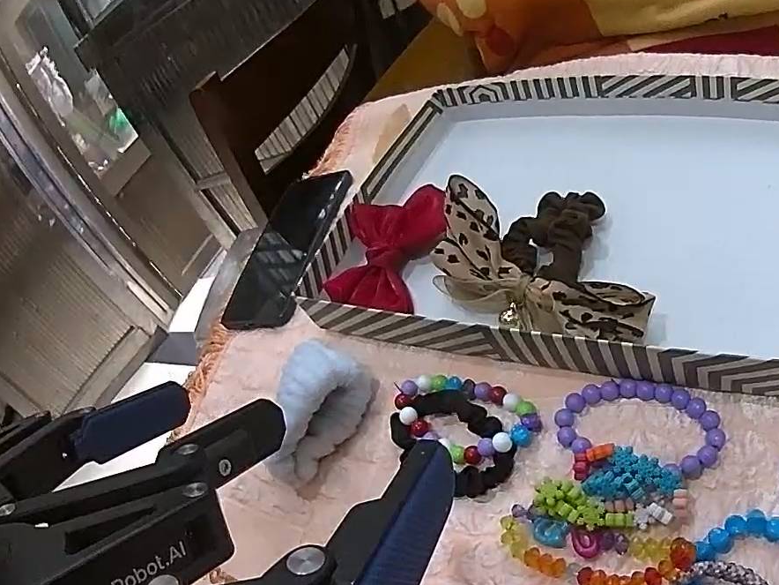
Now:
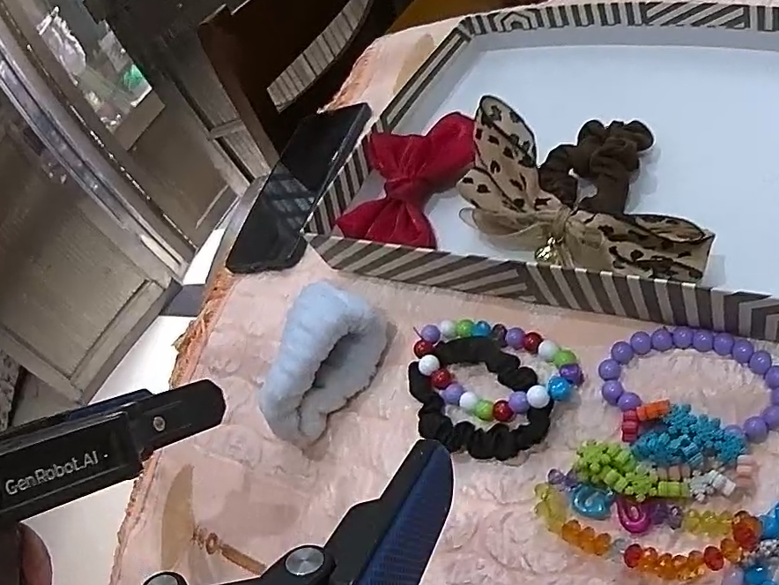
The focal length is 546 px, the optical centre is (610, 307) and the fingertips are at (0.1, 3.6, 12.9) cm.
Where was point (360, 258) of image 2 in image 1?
[345, 319]
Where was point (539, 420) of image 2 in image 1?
[504, 463]
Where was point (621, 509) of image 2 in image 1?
[575, 538]
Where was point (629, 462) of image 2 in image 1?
[580, 497]
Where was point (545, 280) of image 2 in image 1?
[506, 341]
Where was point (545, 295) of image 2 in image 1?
[508, 353]
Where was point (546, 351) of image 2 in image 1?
[509, 402]
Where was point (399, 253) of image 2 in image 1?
[380, 317]
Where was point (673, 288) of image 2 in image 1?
[615, 348]
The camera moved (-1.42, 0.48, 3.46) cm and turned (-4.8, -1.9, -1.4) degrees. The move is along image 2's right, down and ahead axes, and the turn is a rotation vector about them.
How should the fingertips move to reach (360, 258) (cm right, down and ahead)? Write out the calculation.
Match in image 1: (345, 319)
Lens distortion: too large to triangulate
Depth ≈ 26.8 cm
Right of the camera ≈ -13.3 cm
Down from the camera ≈ -2.6 cm
Offset = (right, down, depth) − fingertips = (-13.3, -2.6, 26.8) − (0.1, 3.6, 12.9) = (-13.4, -6.2, 13.9) cm
Between the fingers? no
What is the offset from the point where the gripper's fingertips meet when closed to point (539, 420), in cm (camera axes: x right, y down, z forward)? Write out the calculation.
Match in image 1: (504, 463)
Lens distortion: too large to triangulate
Depth ≈ 21.7 cm
Right of the camera = (x − centre x) × depth ÷ focal length = (539 − 610) × 21.7 ÷ 546 = -2.8 cm
Down from the camera = (y − centre y) × depth ÷ focal length = (420 − 307) × 21.7 ÷ 546 = 4.5 cm
Offset = (right, down, depth) − fingertips = (-2.8, 4.5, 21.7) − (0.1, 3.6, 12.9) = (-2.9, 0.9, 8.8) cm
Between the fingers? no
